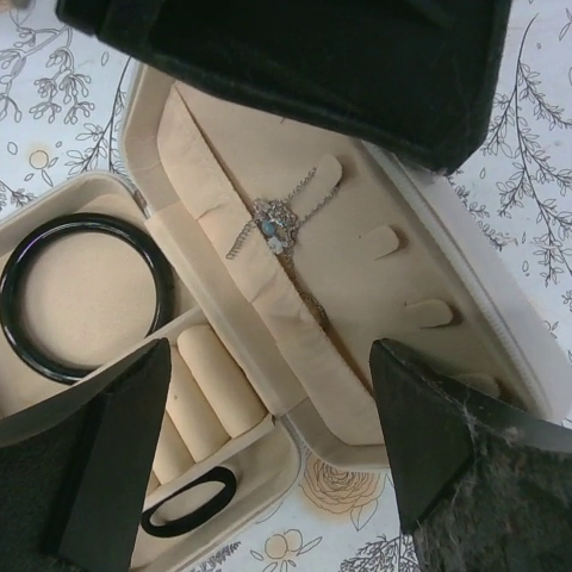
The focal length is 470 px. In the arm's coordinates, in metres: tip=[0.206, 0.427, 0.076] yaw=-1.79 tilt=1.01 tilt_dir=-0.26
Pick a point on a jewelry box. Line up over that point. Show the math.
Jewelry box: at (291, 288)
Spot straight below the gripper: (267, 350)
Error right in the picture: about 0.008 m
Error up in the picture: about 0.021 m
Picture right, in the arm's axes = (cos(yaw), sin(yaw)) = (cos(-1.79), sin(-1.79)) = (-0.217, -0.976)
Picture up, in the arm's axes = (-sin(yaw), cos(yaw)) = (0.976, -0.217)
Move = error right * picture right + error up * picture up = 0.008 * (-0.217, -0.976) + 0.021 * (0.976, -0.217) = (0.019, -0.012) m
Goal = tip + move = (0.206, 0.427) + (0.019, -0.012) = (0.225, 0.415) m
Length of the move = sqrt(0.019^2 + (-0.012)^2) = 0.022 m
Lined up before the move (within 0.02 m)? 0.022 >= 0.02, so no
